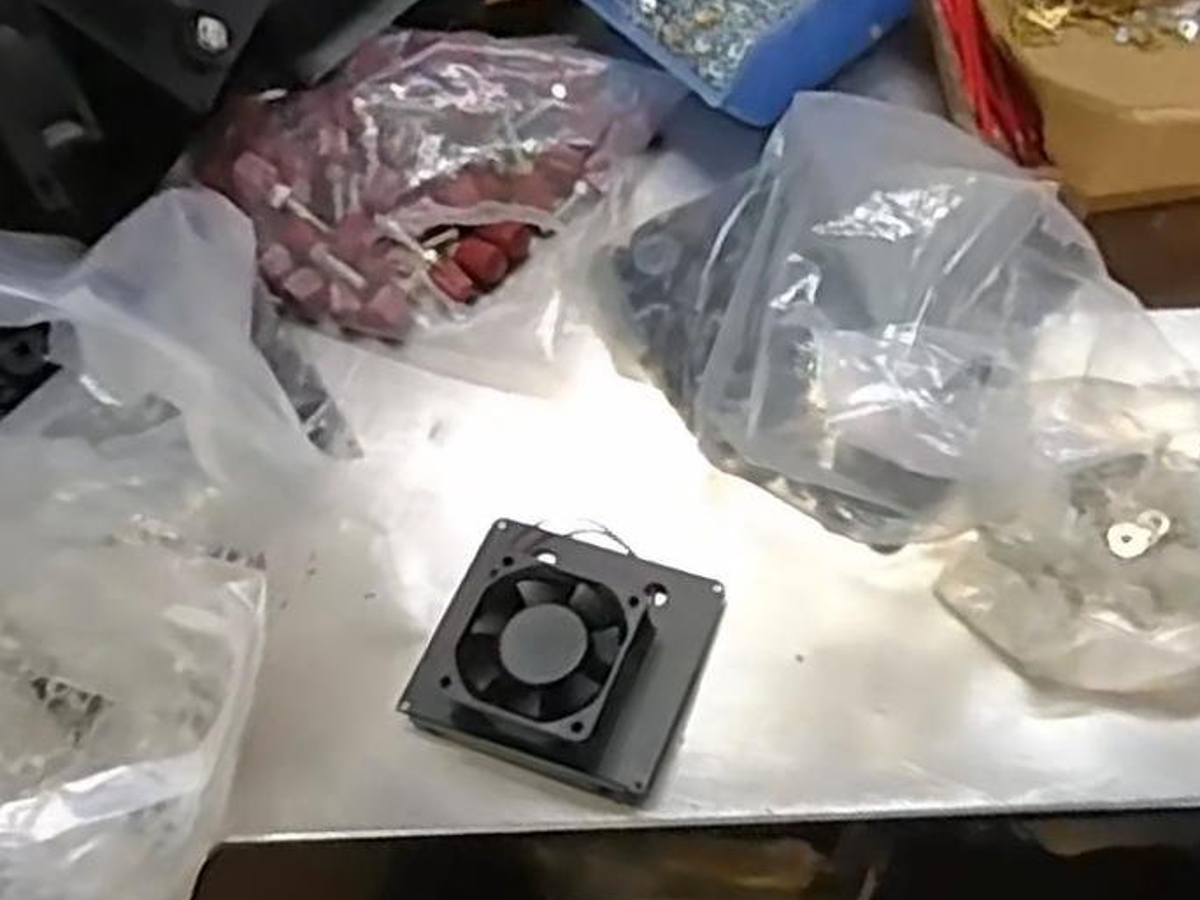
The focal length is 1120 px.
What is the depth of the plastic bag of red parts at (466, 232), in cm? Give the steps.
Opposite edges: (221, 117), (609, 242)
True size ≈ 17.4 cm
Size in pixels = √((609 - 221)² + (242 - 117)²) = 408 px
Depth = focal length × true size / size in pixels = 1120 × 17.4 / 408 = 47.8 cm
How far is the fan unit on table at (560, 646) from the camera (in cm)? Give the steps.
Opposite edges: (445, 609), (692, 701)
True size ≈ 9.7 cm
Size in pixels = √((692 - 445)² + (701 - 609)²) = 264 px
Depth = focal length × true size / size in pixels = 1120 × 9.7 / 264 = 41.2 cm
